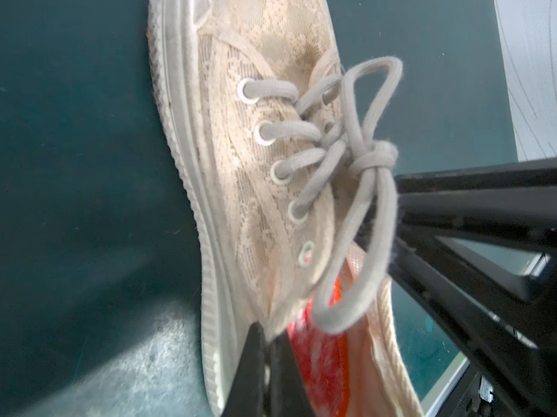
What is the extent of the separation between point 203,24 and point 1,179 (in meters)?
0.093

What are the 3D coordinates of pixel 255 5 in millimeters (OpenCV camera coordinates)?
(-11, -86, 114)

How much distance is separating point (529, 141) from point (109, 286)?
60.1 centimetres

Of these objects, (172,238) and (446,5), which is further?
(446,5)

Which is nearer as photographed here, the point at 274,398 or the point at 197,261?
the point at 274,398

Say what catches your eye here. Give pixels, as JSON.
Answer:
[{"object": "red-orange insole", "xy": [319, 367]}]

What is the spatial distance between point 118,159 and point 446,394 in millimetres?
343

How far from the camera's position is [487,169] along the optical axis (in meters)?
0.079

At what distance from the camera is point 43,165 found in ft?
0.317

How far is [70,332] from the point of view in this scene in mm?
102

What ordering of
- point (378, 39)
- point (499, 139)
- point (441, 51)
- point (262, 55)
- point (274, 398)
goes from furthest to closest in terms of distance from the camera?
point (499, 139) > point (441, 51) > point (378, 39) > point (262, 55) > point (274, 398)

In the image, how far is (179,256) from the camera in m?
0.127

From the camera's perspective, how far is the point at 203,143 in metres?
0.104

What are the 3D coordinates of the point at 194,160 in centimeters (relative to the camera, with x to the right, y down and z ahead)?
(-3.6, -1.9, 10.8)

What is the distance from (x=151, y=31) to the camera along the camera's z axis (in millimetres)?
108

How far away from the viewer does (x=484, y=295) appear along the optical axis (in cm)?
8.9

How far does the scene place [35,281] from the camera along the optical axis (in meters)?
0.096

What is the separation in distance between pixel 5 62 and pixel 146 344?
0.120 meters
